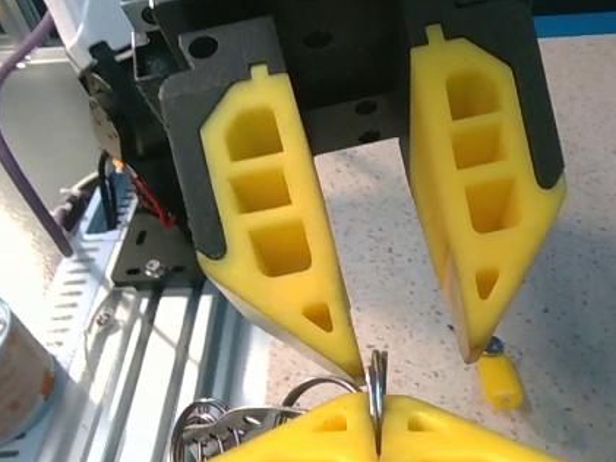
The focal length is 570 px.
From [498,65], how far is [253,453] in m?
0.087

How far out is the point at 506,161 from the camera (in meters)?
0.111

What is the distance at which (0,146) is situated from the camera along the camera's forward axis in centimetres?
33.8

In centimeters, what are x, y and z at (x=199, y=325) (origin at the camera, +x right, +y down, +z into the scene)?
(-7.5, 6.6, 41.7)

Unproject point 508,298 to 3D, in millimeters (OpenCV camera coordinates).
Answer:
(39, 13, 110)

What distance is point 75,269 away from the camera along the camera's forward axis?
47.0cm

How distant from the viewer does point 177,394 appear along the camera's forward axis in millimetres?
383

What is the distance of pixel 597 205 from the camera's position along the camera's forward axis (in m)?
0.445

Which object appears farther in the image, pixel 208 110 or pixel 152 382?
pixel 152 382

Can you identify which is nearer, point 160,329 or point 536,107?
point 536,107

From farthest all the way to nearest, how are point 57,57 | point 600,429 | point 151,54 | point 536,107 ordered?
point 57,57, point 600,429, point 151,54, point 536,107

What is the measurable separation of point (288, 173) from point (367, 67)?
49 millimetres

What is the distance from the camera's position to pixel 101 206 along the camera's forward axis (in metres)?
0.522

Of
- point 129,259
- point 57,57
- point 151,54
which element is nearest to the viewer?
point 151,54

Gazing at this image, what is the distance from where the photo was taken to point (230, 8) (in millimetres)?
127

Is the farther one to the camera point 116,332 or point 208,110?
point 116,332

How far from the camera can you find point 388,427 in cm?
7.8

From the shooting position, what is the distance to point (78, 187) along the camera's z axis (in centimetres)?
53.7

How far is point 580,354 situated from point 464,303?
0.972 feet

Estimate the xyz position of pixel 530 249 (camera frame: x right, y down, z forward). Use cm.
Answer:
(4.4, 0.4, 10.9)

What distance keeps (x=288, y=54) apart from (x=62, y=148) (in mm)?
513

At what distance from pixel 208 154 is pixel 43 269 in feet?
1.341
